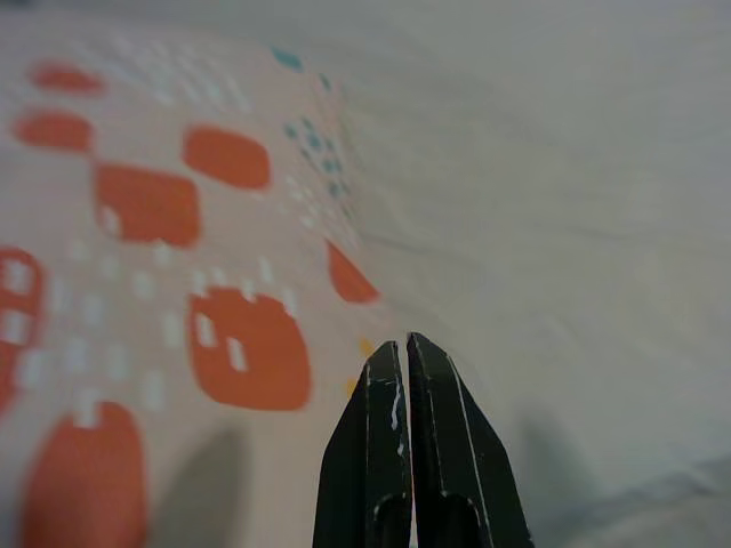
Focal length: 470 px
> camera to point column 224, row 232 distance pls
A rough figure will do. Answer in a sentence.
From the viewpoint of this photo, point column 224, row 232 is 265 mm away.
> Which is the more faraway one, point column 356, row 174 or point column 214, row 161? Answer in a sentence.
Of point column 356, row 174 and point column 214, row 161, the camera is farther from point column 356, row 174.
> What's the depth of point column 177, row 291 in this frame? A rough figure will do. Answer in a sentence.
From the lens, point column 177, row 291 is about 221 mm away.
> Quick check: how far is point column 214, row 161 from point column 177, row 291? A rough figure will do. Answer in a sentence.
A straight line from point column 214, row 161 to point column 177, row 291 would be 113 mm long.
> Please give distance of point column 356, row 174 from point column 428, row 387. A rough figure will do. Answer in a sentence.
As the crow flies, point column 356, row 174 to point column 428, row 387 is 441 mm.
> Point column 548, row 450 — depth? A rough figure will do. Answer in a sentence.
The camera is separated from point column 548, row 450 by 349 mm.
